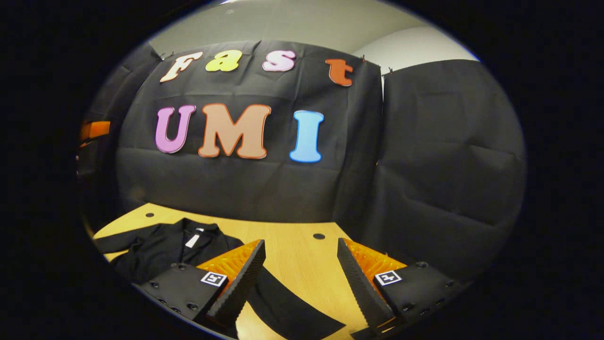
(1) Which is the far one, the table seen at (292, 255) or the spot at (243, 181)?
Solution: That would be the spot at (243, 181).
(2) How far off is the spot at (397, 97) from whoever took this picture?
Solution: About 80 centimetres from the camera.
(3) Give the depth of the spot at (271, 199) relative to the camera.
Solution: 83 centimetres.
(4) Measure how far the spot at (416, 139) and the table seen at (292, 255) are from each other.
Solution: That's roughly 96 centimetres.
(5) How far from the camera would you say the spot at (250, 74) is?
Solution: 67 centimetres.
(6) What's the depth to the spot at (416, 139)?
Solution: It's about 69 centimetres away.
